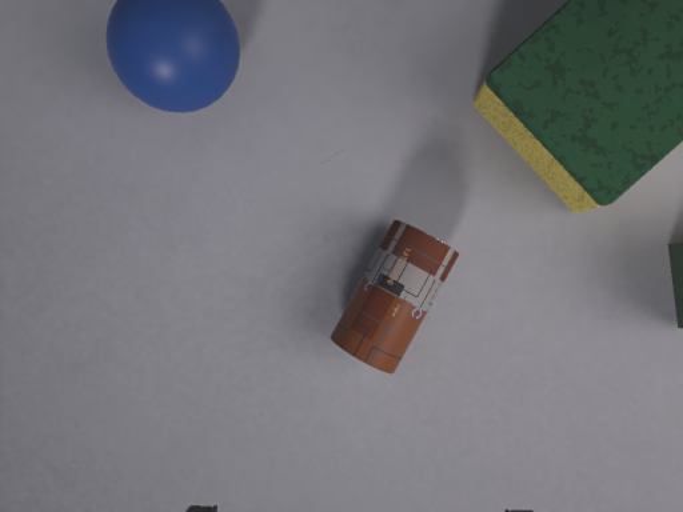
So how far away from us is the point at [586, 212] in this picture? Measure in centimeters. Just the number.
26.3
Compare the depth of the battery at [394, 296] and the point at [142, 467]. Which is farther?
point at [142, 467]
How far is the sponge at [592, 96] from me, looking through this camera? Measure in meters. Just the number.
0.228
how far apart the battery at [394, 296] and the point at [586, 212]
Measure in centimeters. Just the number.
10.4
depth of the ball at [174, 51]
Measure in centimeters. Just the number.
22.2
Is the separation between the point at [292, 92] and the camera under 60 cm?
Yep
